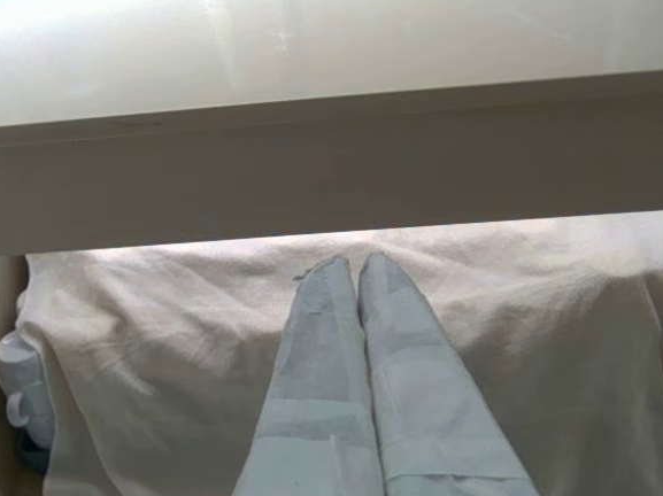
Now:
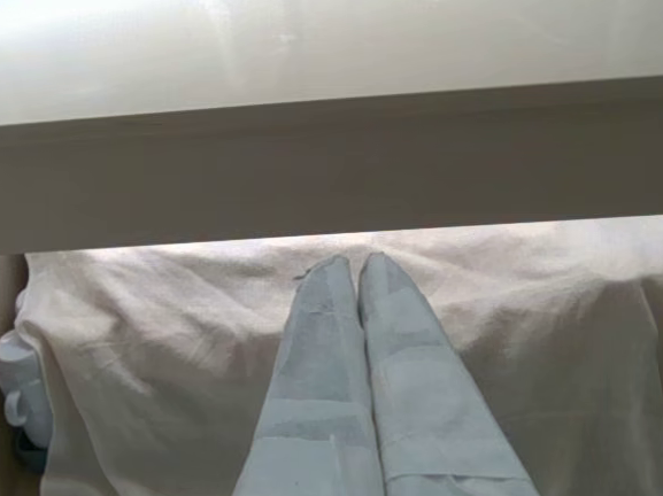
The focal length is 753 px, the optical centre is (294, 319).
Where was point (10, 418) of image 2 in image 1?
[12, 419]
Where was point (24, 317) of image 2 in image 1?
[25, 318]
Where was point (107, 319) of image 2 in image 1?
[108, 320]
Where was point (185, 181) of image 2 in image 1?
[184, 181]
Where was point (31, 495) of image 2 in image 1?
out of view
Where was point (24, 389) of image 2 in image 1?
[26, 390]
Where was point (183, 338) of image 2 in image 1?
[184, 337]
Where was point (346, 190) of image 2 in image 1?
[346, 188]
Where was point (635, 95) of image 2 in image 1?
[637, 90]
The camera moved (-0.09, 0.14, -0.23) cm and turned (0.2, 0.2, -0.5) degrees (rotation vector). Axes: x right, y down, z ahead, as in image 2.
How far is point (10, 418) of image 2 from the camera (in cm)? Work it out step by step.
Same point in image 1: (12, 419)
Lens distortion: small
With the camera's turn undone = (12, 419) rotated by (-0.2, -0.2, 0.5) degrees = (8, 419)
Disparity in x = 8 - 10 = -2 px, too small to triangulate
Estimated depth ≈ 80.3 cm
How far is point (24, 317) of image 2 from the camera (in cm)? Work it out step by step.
Same point in image 1: (25, 318)
Lens distortion: small
With the camera's turn undone = (25, 318) rotated by (-0.2, -0.2, 0.5) degrees = (22, 318)
Disparity in x = 22 - 24 = -2 px, too small to triangulate
Estimated depth ≈ 81.1 cm
